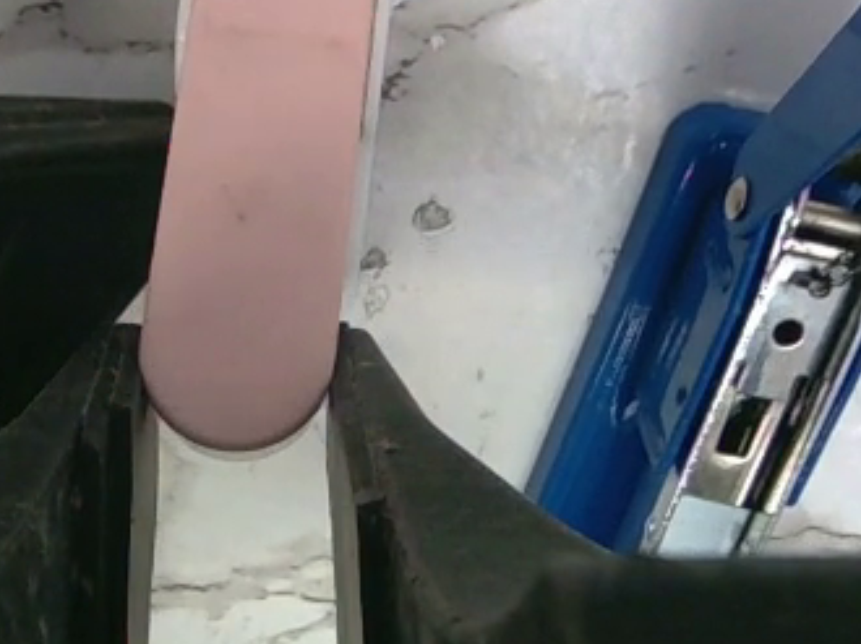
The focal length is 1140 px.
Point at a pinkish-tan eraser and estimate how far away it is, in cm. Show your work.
Pixel: (280, 19)
Edges: (164, 187), (353, 213)
Size in the image = √((353 − 164)² + (213 − 187)²) = 191 px
True size ≈ 2.2 cm
Depth = focal length × true size / size in the image = 1140 × 2.2 / 191 = 13.1 cm
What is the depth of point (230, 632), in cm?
21.6
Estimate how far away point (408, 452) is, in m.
0.10
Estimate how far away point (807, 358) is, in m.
0.15
